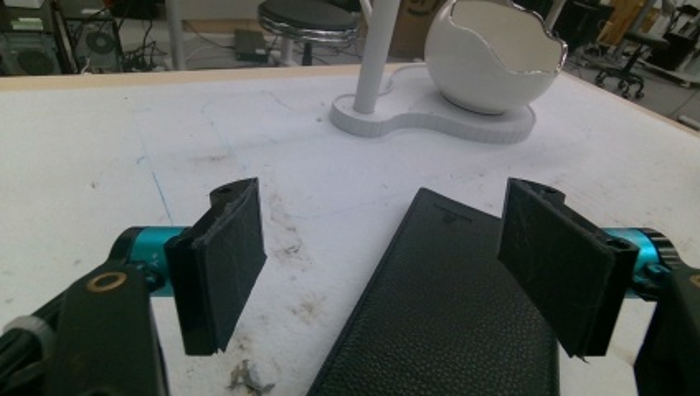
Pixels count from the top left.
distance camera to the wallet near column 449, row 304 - 18 centimeters
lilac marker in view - no
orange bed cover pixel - not visible
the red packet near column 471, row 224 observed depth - red packet not visible
